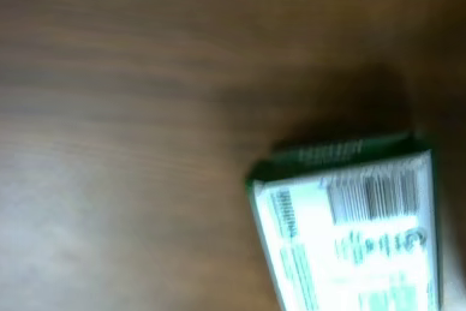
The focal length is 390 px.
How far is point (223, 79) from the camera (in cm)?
14.9
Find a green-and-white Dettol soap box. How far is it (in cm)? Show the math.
Pixel: (344, 195)
Endpoints: (271, 269), (438, 248)
Size in pixels = √((438 − 271)² + (269 − 248)²) = 168 px
Physical size ≈ 6.0 cm
Depth = focal length × physical size / size in pixels = 390 × 6.0 / 168 = 13.9 cm
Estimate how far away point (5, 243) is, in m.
0.200
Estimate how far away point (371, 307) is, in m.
0.147
